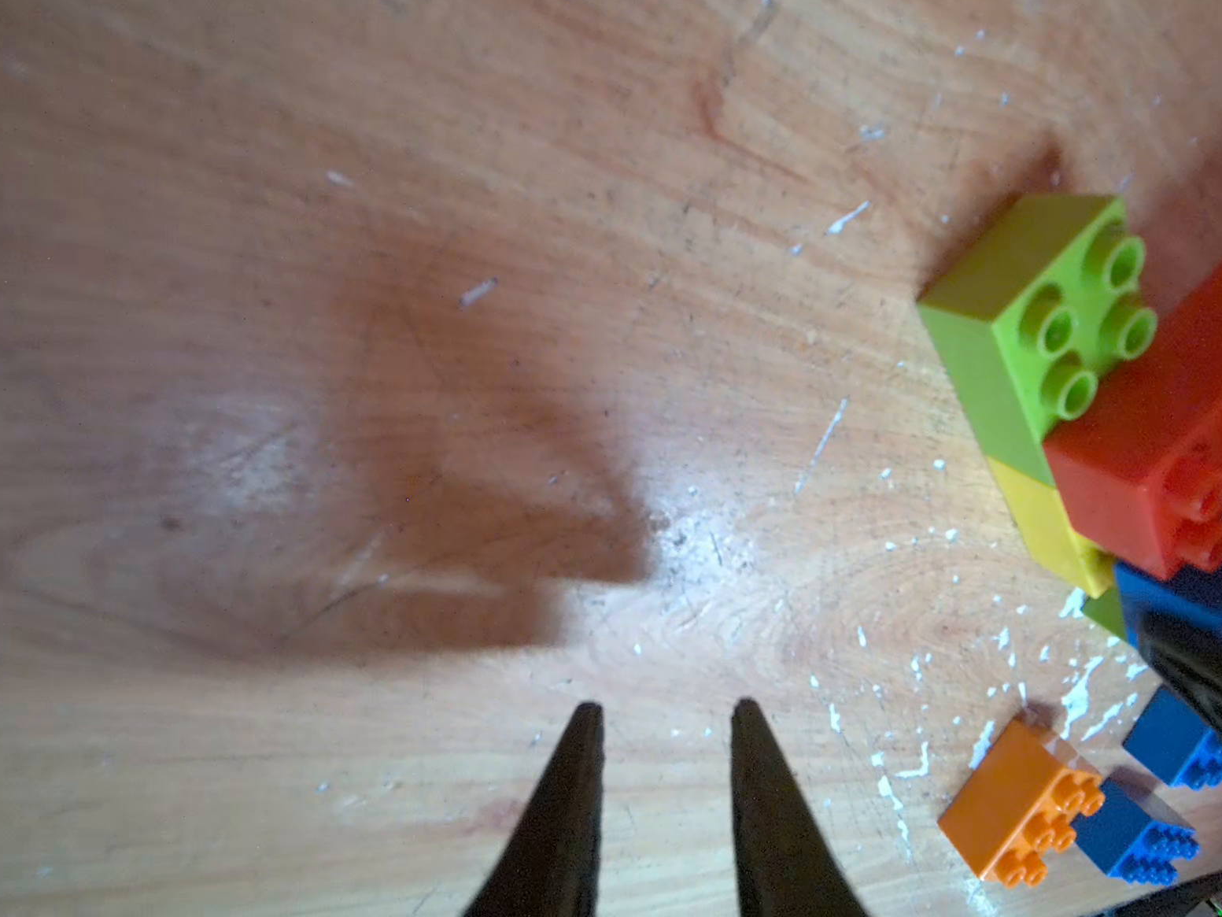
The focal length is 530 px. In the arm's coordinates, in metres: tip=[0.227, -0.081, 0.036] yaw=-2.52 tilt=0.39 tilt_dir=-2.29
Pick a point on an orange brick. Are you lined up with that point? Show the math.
Orange brick: pixel (1032, 787)
Going straight down, the gripper lands at: (625, 640)
Error right in the picture ≈ 0.135 m
Error up in the picture ≈ -0.089 m
Picture right, in the arm's axes = (cos(yaw), sin(yaw)) = (cos(-2.52), sin(-2.52)) = (-0.813, -0.582)
Picture up, in the arm's axes = (-sin(yaw), cos(yaw)) = (0.582, -0.813)
Move = error right × picture right + error up × picture up = 0.135 × (-0.813, -0.582) + (-0.089) × (0.582, -0.813) = (-0.162, -0.006) m
New position = tip + move = (0.227, -0.081) + (-0.162, -0.006) = (0.065, -0.087) m
Length of the move = √((-0.162)² + (-0.006)²) = 0.162 m
Lined up (within 0.02 m)? 0.162 ≥ 0.02, so no
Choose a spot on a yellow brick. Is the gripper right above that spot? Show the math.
Yellow brick: pixel (1059, 548)
Going straight down, the gripper lands at: (625, 640)
Error right in the picture ≈ 0.116 m
Error up in the picture ≈ 0.002 m
Picture right, in the arm's axes = (cos(yaw), sin(yaw)) = (cos(-2.52), sin(-2.52)) = (-0.813, -0.582)
Picture up, in the arm's axes = (-sin(yaw), cos(yaw)) = (0.582, -0.813)
Move = error right × picture right + error up × picture up = 0.116 × (-0.813, -0.582) + 0.002 × (0.582, -0.813) = (-0.093, -0.069) m
New position = tip + move = (0.227, -0.081) + (-0.093, -0.069) = (0.134, -0.150) m
Length of the move = √((-0.093)² + (-0.069)²) = 0.116 m
Lined up (within 0.02 m)? 0.116 ≥ 0.02, so no
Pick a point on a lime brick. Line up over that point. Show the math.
Lime brick: pixel (1038, 315)
Going straight down, the gripper lands at: (625, 640)
Error right in the picture ≈ 0.075 m
Error up in the picture ≈ 0.064 m
Picture right, in the arm's axes = (cos(yaw), sin(yaw)) = (cos(-2.52), sin(-2.52)) = (-0.813, -0.582)
Picture up, in the arm's axes = (-sin(yaw), cos(yaw)) = (0.582, -0.813)
Move = error right × picture right + error up × picture up = 0.075 × (-0.813, -0.582) + 0.064 × (0.582, -0.813) = (-0.024, -0.096) m
New position = tip + move = (0.227, -0.081) + (-0.024, -0.096) = (0.203, -0.177) m
Length of the move = √((-0.024)² + (-0.096)²) = 0.099 m
Lined up to begin with (within 0.02 m)? 0.099 ≥ 0.02, so no
